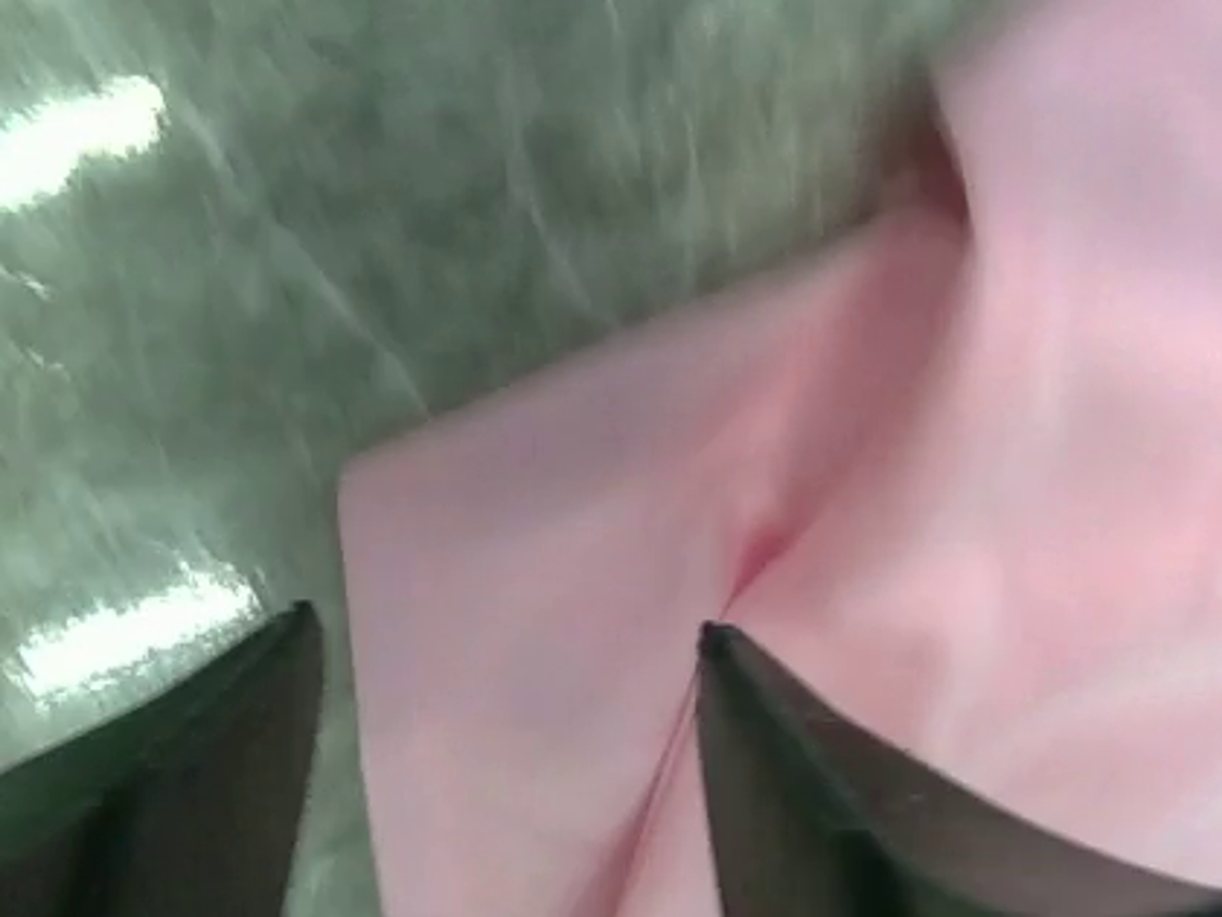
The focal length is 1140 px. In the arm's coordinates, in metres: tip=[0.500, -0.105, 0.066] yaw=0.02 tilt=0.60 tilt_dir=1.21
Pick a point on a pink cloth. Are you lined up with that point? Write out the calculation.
Pink cloth: pixel (1089, 475)
Where the gripper would land if it went straight down: (449, 524)
Gap right in the picture ~ 0.118 m
Gap up in the picture ~ 0.004 m
Picture right, in the arm's axes = (cos(yaw), sin(yaw)) = (cos(0.02), sin(0.02)) = (1.000, 0.020)
Picture up, in the arm's axes = (-sin(yaw), cos(yaw)) = (-0.020, 1.000)
Move = gap right * picture right + gap up * picture up = 0.118 * (1.000, 0.020) + 0.004 * (-0.020, 1.000) = (0.118, 0.006) m
Target = tip + move = (0.500, -0.105) + (0.118, 0.006) = (0.618, -0.099) m
Length of the move = sqrt(0.118**2 + 0.006**2) = 0.118 m
Lined up (within 0.02 m)? 0.118 >= 0.02, so no
